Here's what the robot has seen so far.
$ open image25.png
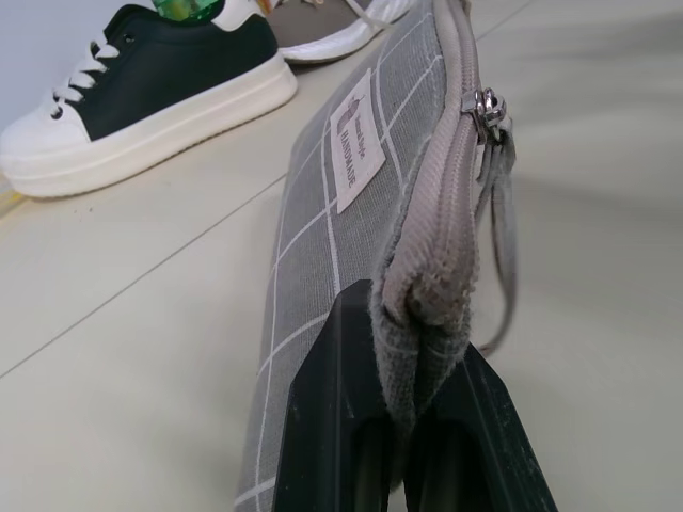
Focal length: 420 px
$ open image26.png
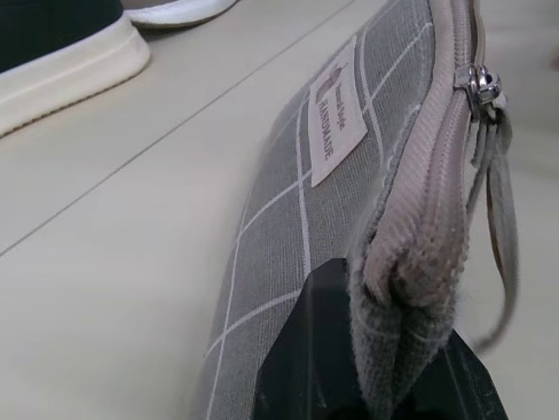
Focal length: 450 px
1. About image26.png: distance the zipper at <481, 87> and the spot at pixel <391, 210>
1.8 in
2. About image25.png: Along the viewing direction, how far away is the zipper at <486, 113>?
3.7 in
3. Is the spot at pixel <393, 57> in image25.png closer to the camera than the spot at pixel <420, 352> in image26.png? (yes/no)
No
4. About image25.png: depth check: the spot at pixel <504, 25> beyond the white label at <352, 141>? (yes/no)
Yes
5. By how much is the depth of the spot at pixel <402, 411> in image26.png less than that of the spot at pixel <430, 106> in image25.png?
2.1 in
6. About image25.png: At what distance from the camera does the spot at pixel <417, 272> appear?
2.4 in
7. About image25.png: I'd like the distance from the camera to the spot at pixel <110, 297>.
9.2 in
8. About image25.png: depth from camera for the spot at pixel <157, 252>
10.1 in
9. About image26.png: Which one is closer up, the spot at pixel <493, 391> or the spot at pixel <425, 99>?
The spot at pixel <493, 391>
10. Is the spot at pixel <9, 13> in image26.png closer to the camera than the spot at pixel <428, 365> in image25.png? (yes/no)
No
